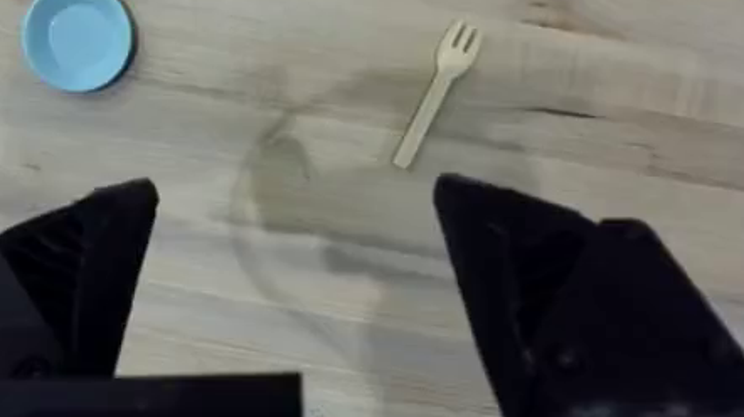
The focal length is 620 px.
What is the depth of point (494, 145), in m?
0.445
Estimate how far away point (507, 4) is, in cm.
43.8
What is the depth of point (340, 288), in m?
0.456
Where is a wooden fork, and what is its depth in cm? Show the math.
Position in the image: (435, 95)
Endpoints: (399, 167), (470, 24)
Size in pixels = √((470 - 399)² + (167 - 24)²) = 160 px
Actual size ≈ 11.4 cm
Distance = focal length · actual size / size in pixels = 620 · 11.4 / 160 = 44.2 cm
